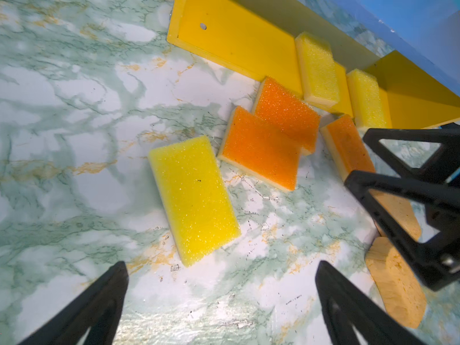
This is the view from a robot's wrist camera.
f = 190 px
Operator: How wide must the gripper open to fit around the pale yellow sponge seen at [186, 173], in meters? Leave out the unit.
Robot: 0.071
